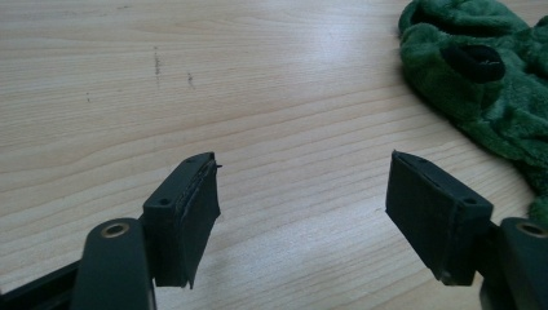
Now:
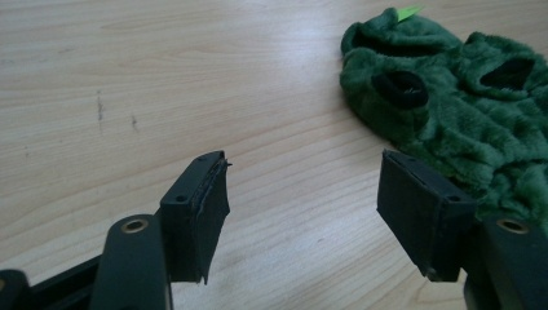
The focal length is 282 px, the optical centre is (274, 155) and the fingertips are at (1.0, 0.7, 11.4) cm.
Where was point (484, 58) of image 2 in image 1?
out of view
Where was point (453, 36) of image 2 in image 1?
[520, 20]
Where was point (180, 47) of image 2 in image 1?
[235, 12]
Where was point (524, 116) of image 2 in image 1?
out of view
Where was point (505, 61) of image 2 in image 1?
out of view
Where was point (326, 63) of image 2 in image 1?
[382, 40]
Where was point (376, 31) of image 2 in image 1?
[439, 9]
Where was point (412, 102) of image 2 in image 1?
[489, 74]
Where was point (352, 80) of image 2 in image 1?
[416, 53]
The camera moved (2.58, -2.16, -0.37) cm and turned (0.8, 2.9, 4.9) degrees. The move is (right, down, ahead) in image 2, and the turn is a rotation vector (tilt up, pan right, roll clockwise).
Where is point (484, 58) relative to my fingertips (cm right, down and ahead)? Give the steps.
In image 1: out of view, so can't triangulate
Estimated depth: about 22.8 cm
Right of the camera: about 17.2 cm
Down from the camera: about -7.9 cm
From the fingertips = (right, down, depth) - fingertips = (17.2, -7.9, 22.8) - (1.0, 0.7, 11.4) = (16.2, -8.6, 11.4) cm
Between the fingers? no
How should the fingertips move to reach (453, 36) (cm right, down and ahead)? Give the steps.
In image 1: (520, 20)
Lens distortion: small
With the camera's turn undone = (520, 20) rotated by (-0.8, -2.9, -4.9) degrees = (483, 11)
Parallax in x = 483 - 453 = 30 px
Pixels from centre = 483 - 274 = 209 px
Depth = (focal length * move right - pixels from centre * move ahead) / parallax = (282 * 2.58 - 209 * (-0.37)) / 30 = (727.56 - (-77.33)) / 30 = 804.89 / 30 = 26.8 cm
Right of the camera: about 17.2 cm
Down from the camera: about -11.4 cm
From the fingertips = (right, down, depth) - fingertips = (17.2, -11.4, 26.8) - (1.0, 0.7, 11.4) = (16.2, -12.1, 15.4) cm
Between the fingers? no
